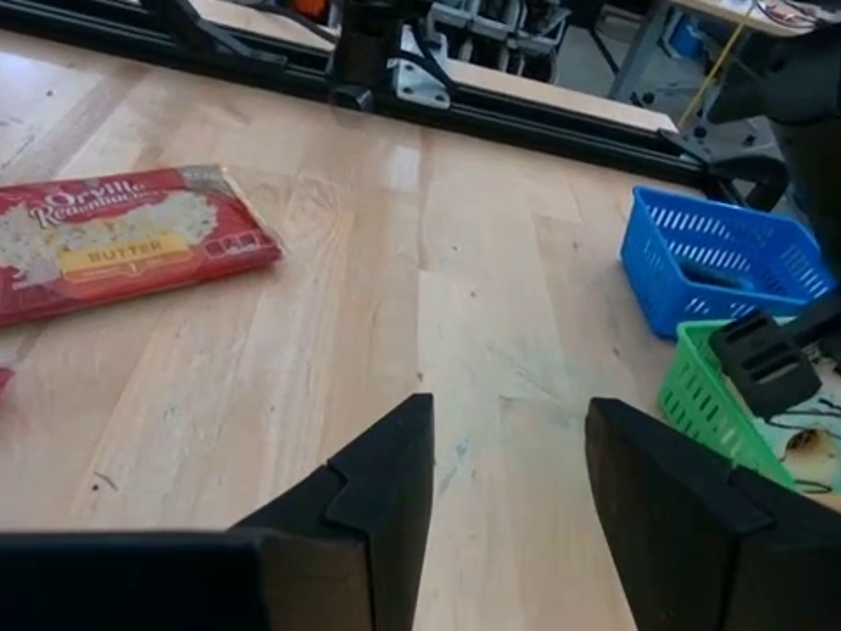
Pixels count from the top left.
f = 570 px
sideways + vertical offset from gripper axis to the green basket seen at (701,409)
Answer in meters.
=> 0.123 meters right, 0.097 meters down
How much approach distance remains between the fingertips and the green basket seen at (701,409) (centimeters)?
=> 17.3 centimeters
